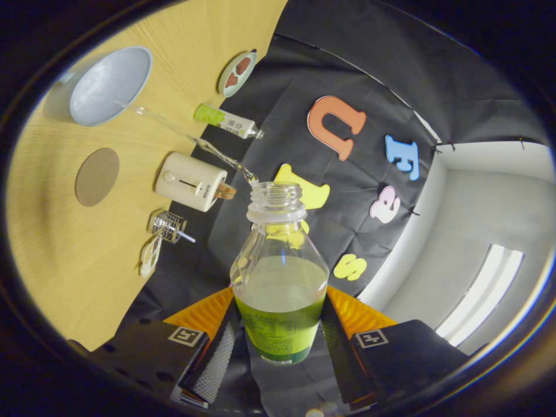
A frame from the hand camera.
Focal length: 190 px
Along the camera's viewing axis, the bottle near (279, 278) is 9.4 cm out.
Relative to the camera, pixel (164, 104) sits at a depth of 29.1 cm.
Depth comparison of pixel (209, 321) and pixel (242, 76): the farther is pixel (242, 76).
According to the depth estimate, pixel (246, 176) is 72.8 cm from the camera.
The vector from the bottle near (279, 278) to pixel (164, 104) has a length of 44.8 cm.
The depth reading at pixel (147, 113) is 25.5 cm.
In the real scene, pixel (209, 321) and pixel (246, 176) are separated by 68.6 cm, point to point.
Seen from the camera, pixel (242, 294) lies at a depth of 9.8 cm.
